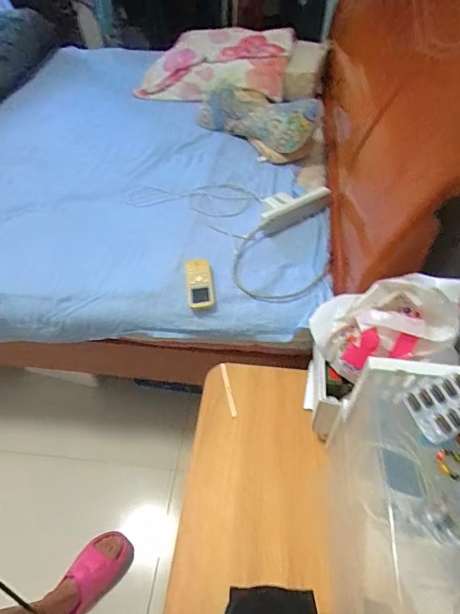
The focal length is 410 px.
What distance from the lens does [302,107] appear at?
115.4cm

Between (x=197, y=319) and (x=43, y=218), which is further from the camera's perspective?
(x=43, y=218)

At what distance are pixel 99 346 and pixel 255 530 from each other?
53.9cm

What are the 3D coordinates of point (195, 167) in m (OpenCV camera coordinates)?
(-0.101, -0.411, 1.230)

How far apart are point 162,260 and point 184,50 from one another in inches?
32.88

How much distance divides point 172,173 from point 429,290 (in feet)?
2.690

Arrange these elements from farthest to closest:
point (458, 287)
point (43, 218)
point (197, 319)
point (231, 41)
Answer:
point (231, 41) → point (43, 218) → point (197, 319) → point (458, 287)

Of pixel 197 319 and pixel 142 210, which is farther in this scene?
pixel 142 210

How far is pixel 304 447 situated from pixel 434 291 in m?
0.350

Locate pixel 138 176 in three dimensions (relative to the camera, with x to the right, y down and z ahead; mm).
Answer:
(-262, -373, 1194)

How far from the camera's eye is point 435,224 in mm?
624

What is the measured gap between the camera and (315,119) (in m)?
1.149

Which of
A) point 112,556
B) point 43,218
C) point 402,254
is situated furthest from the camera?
point 43,218

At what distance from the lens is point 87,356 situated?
3.318 feet

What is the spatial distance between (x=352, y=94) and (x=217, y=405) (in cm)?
104.8

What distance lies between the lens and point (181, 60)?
4.650 feet

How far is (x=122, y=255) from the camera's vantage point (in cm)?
113.7

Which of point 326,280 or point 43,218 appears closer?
point 326,280

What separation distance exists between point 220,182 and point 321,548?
0.916 m

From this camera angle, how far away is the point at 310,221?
1.044 meters

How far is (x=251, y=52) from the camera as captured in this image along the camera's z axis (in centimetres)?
130.1

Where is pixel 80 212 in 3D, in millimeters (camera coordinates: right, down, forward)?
(-412, -260, 1152)

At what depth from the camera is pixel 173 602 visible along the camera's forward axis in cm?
60.0
